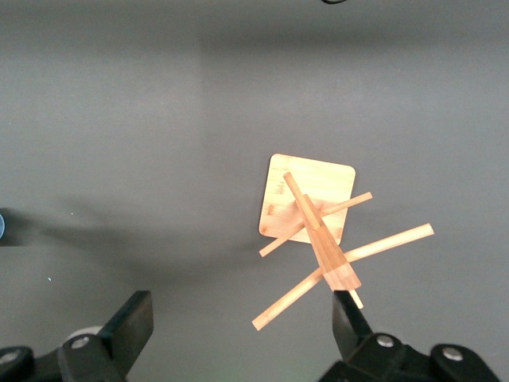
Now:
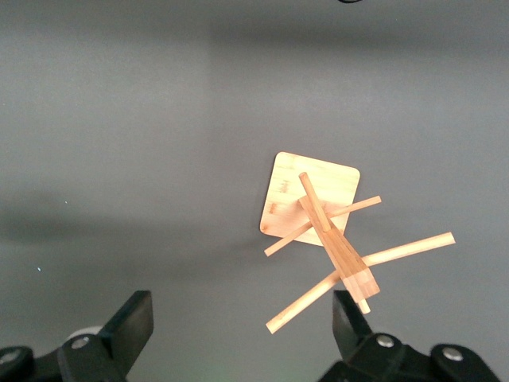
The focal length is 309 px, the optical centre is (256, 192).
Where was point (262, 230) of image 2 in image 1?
[261, 232]
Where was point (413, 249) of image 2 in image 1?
[392, 242]
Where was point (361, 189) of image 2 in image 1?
[357, 186]
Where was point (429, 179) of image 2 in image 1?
[425, 173]
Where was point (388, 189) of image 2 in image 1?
[384, 185]
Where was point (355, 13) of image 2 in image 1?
[341, 13]
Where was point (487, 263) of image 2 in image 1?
[491, 255]
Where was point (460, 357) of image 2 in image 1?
on the gripper
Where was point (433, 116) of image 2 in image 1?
[425, 110]
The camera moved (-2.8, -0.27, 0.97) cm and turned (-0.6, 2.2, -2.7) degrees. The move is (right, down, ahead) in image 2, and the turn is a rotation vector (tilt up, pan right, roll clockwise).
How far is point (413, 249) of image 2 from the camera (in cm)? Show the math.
Match in image 1: (392, 242)
Lens distortion: small
Corrected for the turn = (392, 242) rotated by (0.6, -2.2, 2.7) degrees = (375, 244)
Parallax in x = 375 − 413 = -38 px
Pixels from centre = 375 − 256 = 119 px
Depth = (focal length × move right − pixels from centre × move ahead) ÷ parallax = (309 × (-2.8) − 119 × 0.97) ÷ (-38) = (-865.2 − 115.43) ÷ (-38) = -980.63 ÷ (-38) = 25.8 cm
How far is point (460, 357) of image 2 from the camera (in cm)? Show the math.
Match in image 1: it moves with the camera, so can't triangulate
Depth by eye ≈ 9.3 cm
